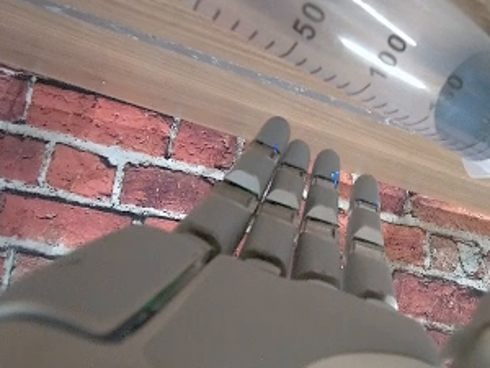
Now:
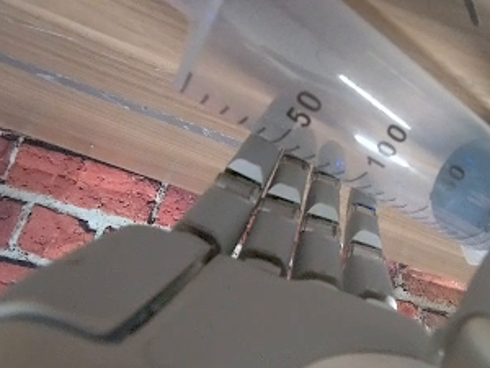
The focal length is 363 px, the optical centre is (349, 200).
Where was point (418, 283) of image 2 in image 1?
[427, 210]
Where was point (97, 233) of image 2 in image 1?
[118, 169]
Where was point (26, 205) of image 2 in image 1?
[49, 144]
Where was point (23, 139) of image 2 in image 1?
[36, 79]
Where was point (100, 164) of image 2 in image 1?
[112, 101]
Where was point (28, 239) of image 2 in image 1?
[55, 176]
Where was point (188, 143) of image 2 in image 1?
[198, 73]
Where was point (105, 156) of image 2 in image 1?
[117, 92]
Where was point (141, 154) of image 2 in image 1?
[152, 88]
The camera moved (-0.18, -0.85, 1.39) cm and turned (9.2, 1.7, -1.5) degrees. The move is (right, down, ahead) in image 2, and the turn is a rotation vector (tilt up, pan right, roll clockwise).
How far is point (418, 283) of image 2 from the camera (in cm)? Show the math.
Same point in image 1: (427, 210)
Lens distortion: small, but non-square pixels can throw off triangulation
Depth by eye ≈ 59.0 cm
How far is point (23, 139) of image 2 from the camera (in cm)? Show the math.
Same point in image 1: (36, 79)
Lens distortion: small, but non-square pixels can throw off triangulation
Depth by eye ≈ 49.8 cm
